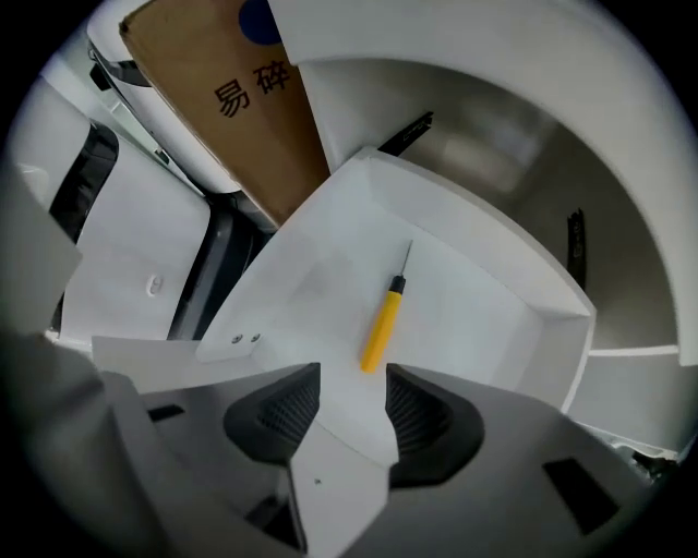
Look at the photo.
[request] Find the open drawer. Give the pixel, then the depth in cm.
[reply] (317, 274), 21.1 centimeters
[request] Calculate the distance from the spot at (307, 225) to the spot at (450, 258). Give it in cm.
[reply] 17.7 centimeters
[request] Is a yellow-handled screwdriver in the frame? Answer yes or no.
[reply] yes
